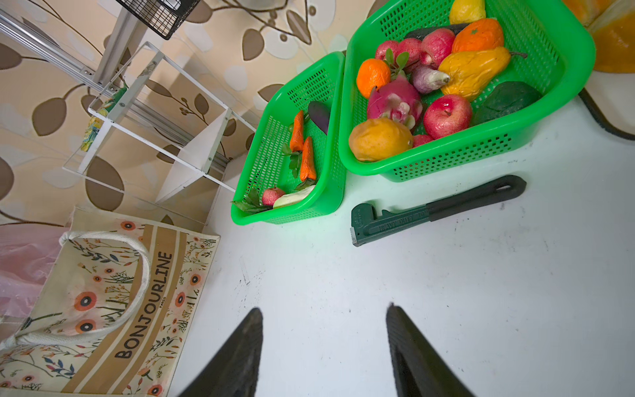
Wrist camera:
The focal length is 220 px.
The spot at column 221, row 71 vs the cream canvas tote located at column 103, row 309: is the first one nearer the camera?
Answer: No.
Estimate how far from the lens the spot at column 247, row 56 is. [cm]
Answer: 56.6 cm.
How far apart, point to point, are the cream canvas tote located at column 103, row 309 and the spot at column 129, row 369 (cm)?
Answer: 13.9 cm.
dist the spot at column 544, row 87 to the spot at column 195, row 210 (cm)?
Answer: 89.7 cm.
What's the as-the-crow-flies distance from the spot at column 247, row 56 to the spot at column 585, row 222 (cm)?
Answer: 67.3 cm.
